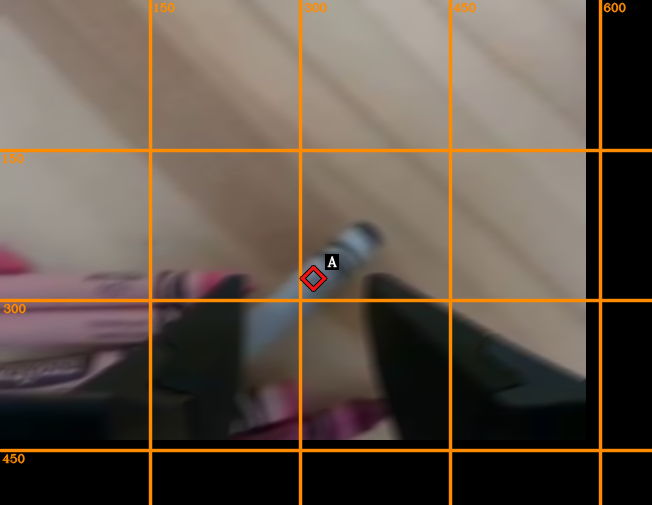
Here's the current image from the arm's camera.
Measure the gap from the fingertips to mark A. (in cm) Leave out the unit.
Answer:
1.1
